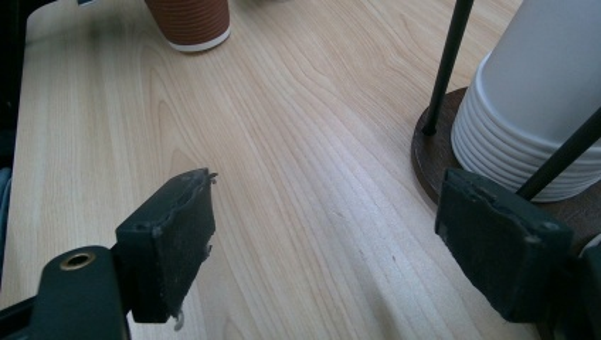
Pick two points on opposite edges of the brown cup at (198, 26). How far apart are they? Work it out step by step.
Actual size ~ 6.1 cm
Edge pixels: (159, 26), (228, 26)
Size in pixels = 228 - 159 = 69 px
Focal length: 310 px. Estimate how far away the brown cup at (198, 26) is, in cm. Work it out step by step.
Distance from the camera = focal length * actual size / size in pixels = 310 * 6.1 / 69 = 27.4 cm
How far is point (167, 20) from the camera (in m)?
0.264
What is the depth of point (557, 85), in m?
0.113
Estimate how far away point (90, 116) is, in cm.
26.3
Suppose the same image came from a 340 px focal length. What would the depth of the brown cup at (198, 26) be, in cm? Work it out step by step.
Distance from the camera = focal length * actual size / size in pixels = 340 * 6.1 / 69 = 30.1 cm
